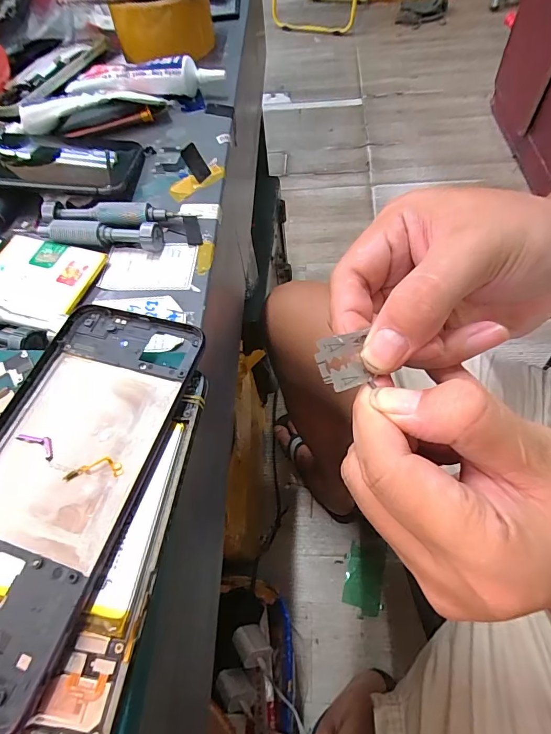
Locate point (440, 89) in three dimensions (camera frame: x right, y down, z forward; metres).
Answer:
(0.690, -1.162, 1.672)

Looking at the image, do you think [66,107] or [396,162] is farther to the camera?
[396,162]

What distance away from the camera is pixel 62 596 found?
0.454ft

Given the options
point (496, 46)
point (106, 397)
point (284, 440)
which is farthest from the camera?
point (496, 46)

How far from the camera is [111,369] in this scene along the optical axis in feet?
0.613

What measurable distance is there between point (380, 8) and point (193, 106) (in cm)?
244.9

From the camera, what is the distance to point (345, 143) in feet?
5.082

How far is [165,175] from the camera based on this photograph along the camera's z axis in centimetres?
30.4

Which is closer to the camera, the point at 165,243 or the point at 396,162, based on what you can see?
the point at 165,243

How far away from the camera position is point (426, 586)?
0.146 meters

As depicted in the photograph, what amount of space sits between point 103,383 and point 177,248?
11.8 cm

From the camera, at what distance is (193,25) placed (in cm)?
38.3

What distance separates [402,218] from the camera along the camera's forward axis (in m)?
0.189

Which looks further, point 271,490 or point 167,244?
point 271,490

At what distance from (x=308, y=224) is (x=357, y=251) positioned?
1221 millimetres

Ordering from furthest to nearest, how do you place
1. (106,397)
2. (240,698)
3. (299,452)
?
(299,452) > (240,698) > (106,397)

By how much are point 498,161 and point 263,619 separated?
1550 millimetres

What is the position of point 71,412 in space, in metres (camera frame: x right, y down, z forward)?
(-0.090, 0.020, 0.177)

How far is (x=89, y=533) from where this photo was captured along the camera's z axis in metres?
0.149

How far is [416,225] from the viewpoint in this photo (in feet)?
0.609

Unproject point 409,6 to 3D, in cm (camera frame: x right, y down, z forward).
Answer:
(67.2, -181.5, 200.6)

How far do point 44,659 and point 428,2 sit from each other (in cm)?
282.5

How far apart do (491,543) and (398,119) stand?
185.0cm
